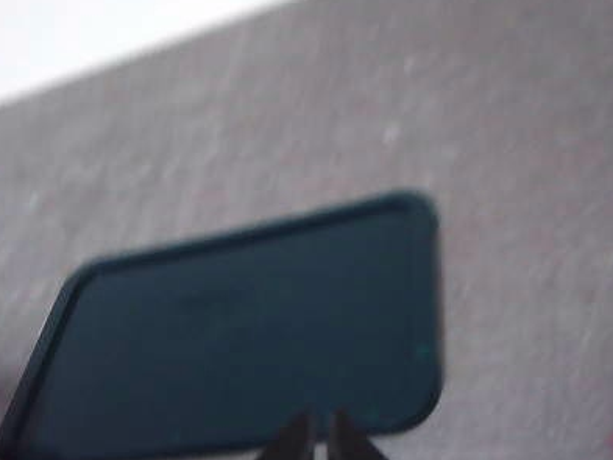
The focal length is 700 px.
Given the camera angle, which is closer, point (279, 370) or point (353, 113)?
point (279, 370)

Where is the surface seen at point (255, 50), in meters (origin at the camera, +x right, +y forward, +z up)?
(-0.048, 0.667, 0.167)

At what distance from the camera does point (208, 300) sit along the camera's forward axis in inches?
16.97

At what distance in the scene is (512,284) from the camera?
358mm

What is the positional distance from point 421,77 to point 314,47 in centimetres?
13.5

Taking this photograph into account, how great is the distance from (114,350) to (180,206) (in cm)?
13.2

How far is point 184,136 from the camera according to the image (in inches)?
23.72

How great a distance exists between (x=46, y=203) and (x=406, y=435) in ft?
1.373

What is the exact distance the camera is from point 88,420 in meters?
0.402

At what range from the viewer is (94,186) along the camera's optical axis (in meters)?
0.606

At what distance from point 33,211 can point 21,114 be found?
8.44 inches

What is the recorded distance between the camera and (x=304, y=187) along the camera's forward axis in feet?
1.579

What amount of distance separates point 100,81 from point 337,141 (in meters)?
0.363

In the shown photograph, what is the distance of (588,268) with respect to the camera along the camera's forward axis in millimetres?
346

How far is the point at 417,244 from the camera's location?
395 mm

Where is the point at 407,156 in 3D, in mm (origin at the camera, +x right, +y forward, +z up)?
(66, 463, 48)

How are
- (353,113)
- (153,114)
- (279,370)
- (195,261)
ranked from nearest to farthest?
(279,370), (195,261), (353,113), (153,114)

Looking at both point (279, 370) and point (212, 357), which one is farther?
point (212, 357)

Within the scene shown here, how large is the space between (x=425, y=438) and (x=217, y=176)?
28.5 centimetres

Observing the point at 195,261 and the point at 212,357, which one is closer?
the point at 212,357

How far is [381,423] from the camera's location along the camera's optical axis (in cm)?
32.3

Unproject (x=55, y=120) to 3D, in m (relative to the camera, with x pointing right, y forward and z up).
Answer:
(-0.257, 0.736, 0.111)

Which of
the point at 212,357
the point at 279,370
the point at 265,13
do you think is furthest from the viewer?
the point at 265,13
